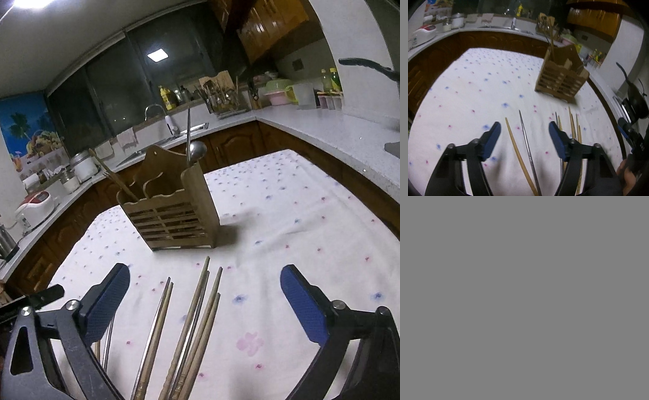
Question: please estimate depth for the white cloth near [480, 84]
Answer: approx. 10.5 inches

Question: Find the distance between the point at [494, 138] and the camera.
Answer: approx. 3.6 inches

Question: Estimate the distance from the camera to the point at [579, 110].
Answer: approx. 12.0 inches

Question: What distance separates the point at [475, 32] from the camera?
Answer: approx. 34.2 inches

